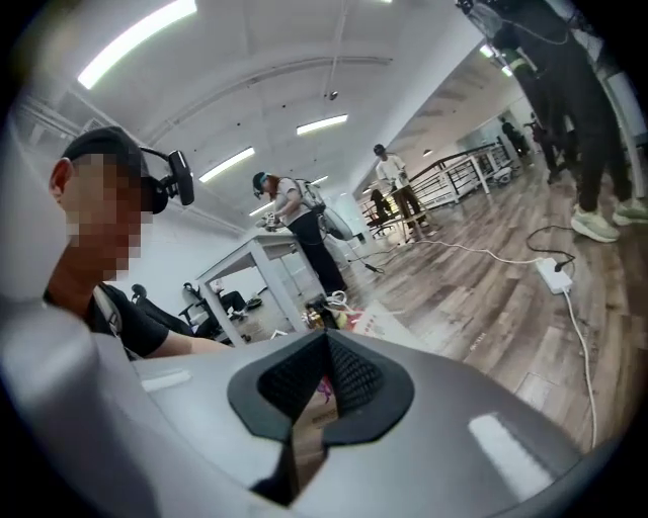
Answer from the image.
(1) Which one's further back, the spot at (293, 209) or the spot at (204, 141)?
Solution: the spot at (204, 141)
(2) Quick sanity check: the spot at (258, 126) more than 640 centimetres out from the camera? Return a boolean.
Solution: false
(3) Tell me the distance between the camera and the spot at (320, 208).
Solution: 146 centimetres
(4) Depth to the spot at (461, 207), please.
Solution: 205 centimetres
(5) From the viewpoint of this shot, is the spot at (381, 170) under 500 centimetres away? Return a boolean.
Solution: true
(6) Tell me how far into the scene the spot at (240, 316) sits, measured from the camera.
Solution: 275 centimetres
